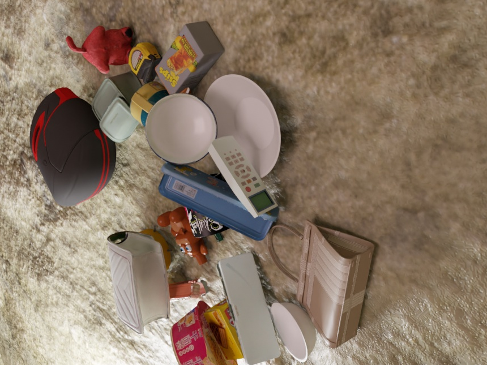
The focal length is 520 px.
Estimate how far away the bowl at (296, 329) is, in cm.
90.8
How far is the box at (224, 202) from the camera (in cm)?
87.5
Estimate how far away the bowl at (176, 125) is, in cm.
87.0
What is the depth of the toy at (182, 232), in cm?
105.9
